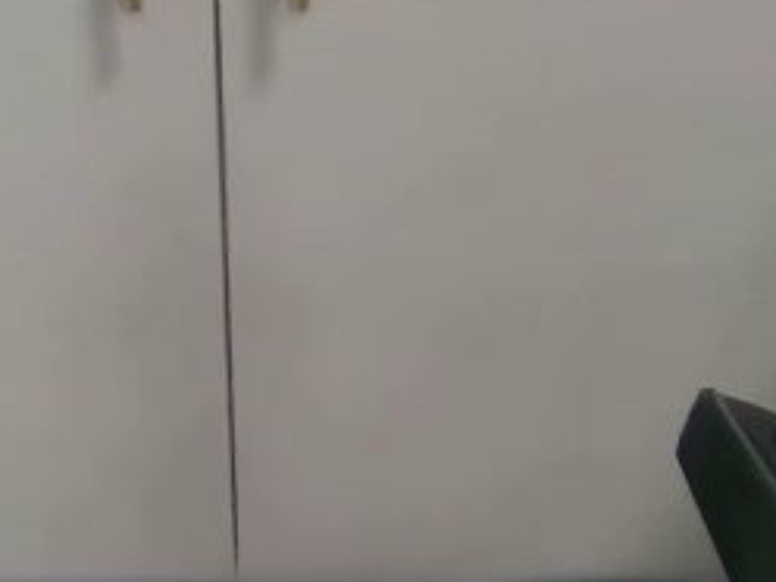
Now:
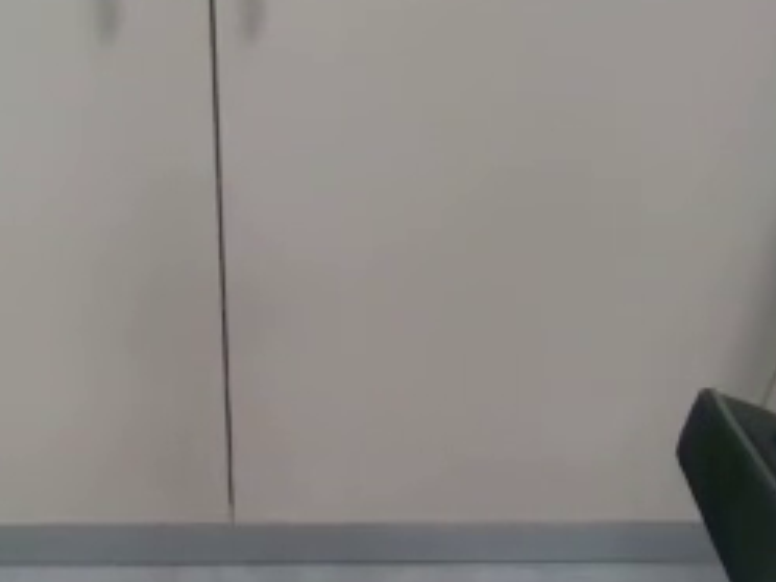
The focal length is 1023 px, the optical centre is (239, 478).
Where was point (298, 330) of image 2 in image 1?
[309, 384]
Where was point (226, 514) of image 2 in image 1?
[229, 567]
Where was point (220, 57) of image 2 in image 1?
[228, 103]
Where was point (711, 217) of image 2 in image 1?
[751, 269]
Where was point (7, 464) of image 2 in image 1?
[0, 520]
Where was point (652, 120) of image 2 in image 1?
[691, 168]
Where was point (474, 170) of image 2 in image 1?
[498, 220]
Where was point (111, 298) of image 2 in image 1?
[109, 352]
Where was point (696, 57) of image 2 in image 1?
[740, 103]
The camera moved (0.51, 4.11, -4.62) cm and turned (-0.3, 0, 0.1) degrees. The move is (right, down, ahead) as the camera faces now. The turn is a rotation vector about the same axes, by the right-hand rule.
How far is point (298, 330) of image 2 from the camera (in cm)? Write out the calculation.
Match in image 1: (309, 384)
Lens distortion: small
Without the rotation = (309, 384) rotated by (0.3, 0, -0.1) degrees = (309, 378)
Disparity in y = 378 − 330 = 48 px
Pixels from centre = 378 − 478 = -100 px
Depth = (focal length × move down − pixels from centre × move ahead) ÷ disparity = (1023 × 4.11 − (-100) × (-4.62)) ÷ 48 = (4204.53 − 462) ÷ 48 = 3742.53 ÷ 48 = 78.0 cm
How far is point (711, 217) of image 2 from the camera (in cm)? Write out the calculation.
Match in image 1: (751, 269)
Lens distortion: small
Without the rotation = (751, 269) rotated by (0.3, 0, -0.1) degrees = (751, 263)
Disparity in y = 263 − 217 = 46 px
Pixels from centre = 263 − 478 = -215 px
Depth = (focal length × move down − pixels from centre × move ahead) ÷ disparity = (1023 × 4.11 − (-215) × (-4.62)) ÷ 46 = (4204.53 − 993.3) ÷ 46 = 3211.23 ÷ 46 = 69.8 cm
